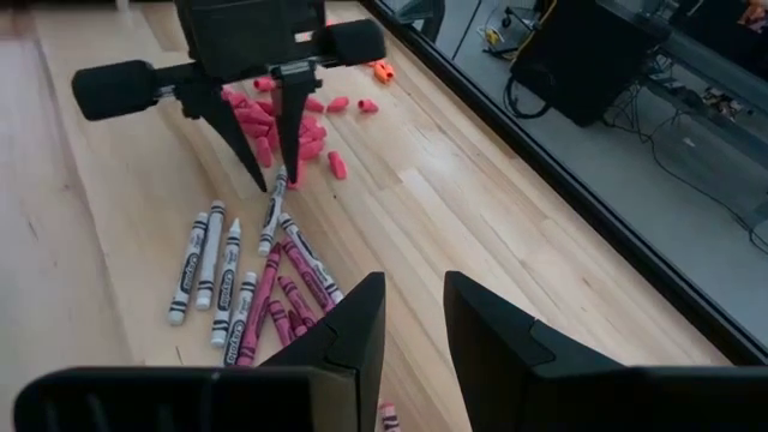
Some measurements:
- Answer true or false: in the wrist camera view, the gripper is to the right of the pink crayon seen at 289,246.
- true
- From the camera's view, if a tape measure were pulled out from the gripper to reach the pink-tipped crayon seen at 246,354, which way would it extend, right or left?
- left
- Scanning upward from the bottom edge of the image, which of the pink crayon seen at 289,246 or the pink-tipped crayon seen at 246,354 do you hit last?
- the pink crayon
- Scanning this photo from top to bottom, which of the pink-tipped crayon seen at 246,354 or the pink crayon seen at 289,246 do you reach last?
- the pink-tipped crayon
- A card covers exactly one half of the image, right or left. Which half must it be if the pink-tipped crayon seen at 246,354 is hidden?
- left
